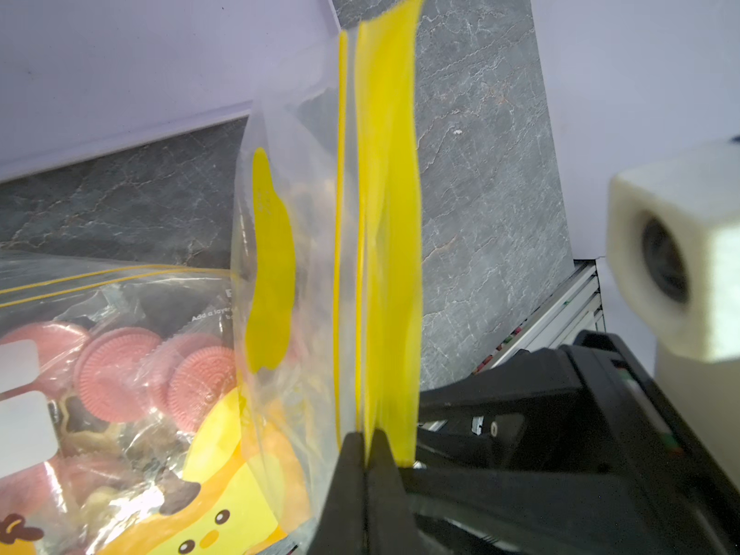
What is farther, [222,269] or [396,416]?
[222,269]

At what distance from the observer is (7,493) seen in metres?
0.128

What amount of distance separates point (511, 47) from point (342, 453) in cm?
44.4

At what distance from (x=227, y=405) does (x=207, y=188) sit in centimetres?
12.6

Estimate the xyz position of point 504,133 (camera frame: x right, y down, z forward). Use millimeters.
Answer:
(156, -157, 368)

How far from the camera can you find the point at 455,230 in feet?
1.084

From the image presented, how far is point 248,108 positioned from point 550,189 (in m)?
0.396

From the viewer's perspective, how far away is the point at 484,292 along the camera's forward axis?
1.186ft

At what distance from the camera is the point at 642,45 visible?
1.179ft

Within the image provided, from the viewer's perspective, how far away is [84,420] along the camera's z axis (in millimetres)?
145

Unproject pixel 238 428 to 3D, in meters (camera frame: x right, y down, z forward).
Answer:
(-0.074, 0.080, 0.174)

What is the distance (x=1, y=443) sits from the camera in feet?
0.413

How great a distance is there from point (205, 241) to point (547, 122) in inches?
17.42

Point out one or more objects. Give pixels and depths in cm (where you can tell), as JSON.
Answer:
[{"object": "ziploc bag", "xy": [309, 201]}, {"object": "cookies", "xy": [116, 370], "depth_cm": 15.4}]

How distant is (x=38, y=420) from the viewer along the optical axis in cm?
13.1

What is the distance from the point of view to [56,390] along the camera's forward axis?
0.461ft

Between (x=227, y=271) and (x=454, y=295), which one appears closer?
(x=227, y=271)

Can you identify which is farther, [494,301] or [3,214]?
[494,301]
